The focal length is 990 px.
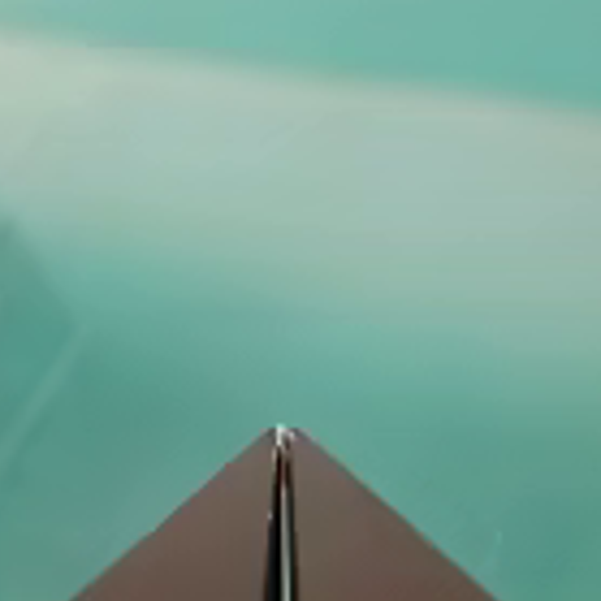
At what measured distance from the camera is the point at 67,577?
534 mm

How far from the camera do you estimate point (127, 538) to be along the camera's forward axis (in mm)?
538

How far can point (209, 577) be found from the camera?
112 millimetres

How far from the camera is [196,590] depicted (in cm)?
10.8

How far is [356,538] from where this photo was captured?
12.5 centimetres

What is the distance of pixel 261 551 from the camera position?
0.392 feet
